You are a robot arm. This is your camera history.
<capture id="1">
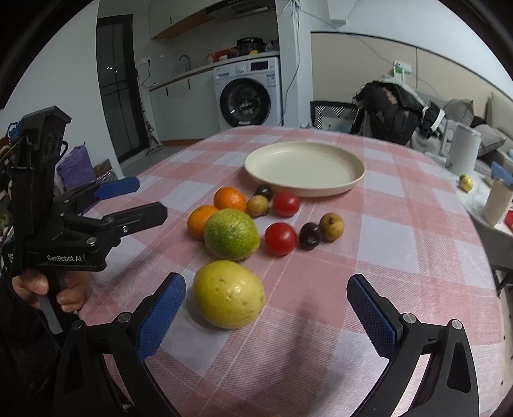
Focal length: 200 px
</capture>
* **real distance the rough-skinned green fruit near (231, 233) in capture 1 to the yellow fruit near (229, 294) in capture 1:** 0.06 metres
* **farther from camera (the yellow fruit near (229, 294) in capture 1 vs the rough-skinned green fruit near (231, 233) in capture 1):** the rough-skinned green fruit
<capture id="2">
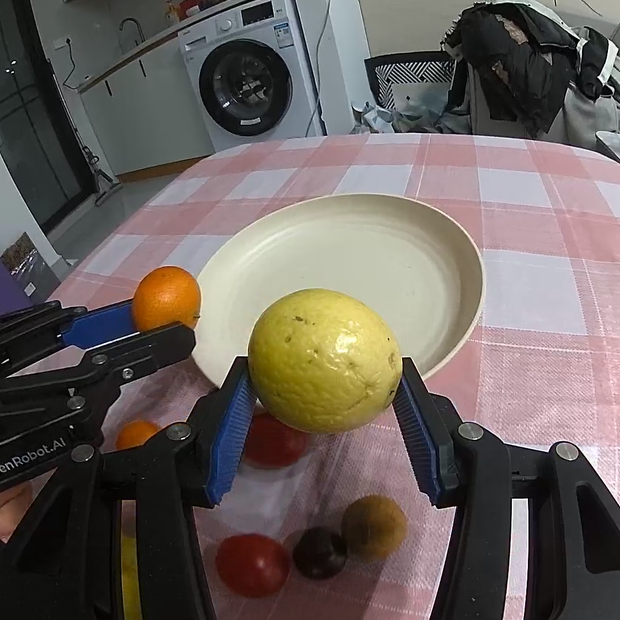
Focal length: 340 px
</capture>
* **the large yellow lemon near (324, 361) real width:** 0.05 metres
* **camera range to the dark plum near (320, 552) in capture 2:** 0.10 metres
